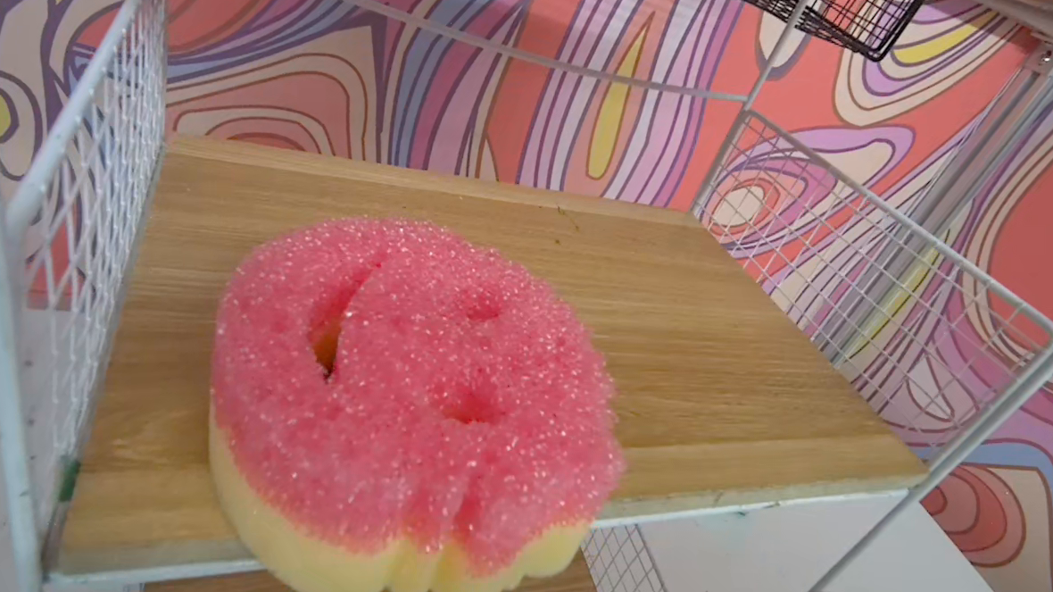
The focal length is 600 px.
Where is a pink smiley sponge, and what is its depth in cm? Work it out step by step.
Location: (406, 409)
Edges: (212, 403), (620, 448)
Apparent size = √((620 - 212)² + (448 - 403)²) = 410 px
Real size ≈ 9.1 cm
Depth = focal length × real size / apparent size = 600 × 9.1 / 410 = 13.3 cm
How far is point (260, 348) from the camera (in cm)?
13.1
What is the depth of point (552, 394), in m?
0.15
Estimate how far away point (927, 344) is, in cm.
74.2
